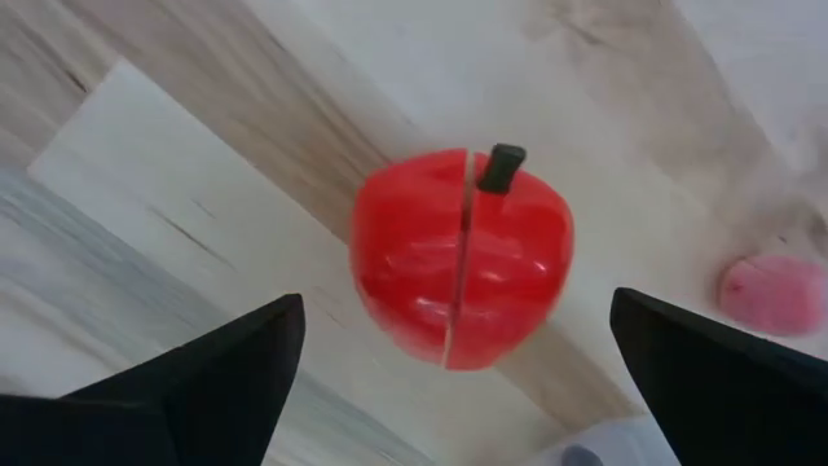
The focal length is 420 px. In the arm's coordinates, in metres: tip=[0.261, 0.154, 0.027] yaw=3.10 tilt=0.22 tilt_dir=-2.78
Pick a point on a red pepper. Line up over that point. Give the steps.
Red pepper: pixel (462, 256)
Spot straight below the gripper: (457, 309)
Gap right in the image ~ -0.003 m
Gap up in the image ~ 0.018 m
Image right, in the arm's axes = (cos(yaw), sin(yaw)) = (cos(3.10), sin(3.10)) = (-0.999, 0.042)
Image up, in the arm's axes = (-sin(yaw), cos(yaw)) = (-0.042, -0.999)
Move = gap right * image right + gap up * image up = -0.003 * (-0.999, 0.042) + 0.018 * (-0.042, -0.999) = (0.002, -0.018) m
Target = tip + move = (0.261, 0.154) + (0.002, -0.018) = (0.263, 0.136) m
Length of the move = sqrt(0.002**2 + (-0.018)**2) = 0.018 m
Lined up already (within 0.02 m)? 0.018 < 0.02, so yes
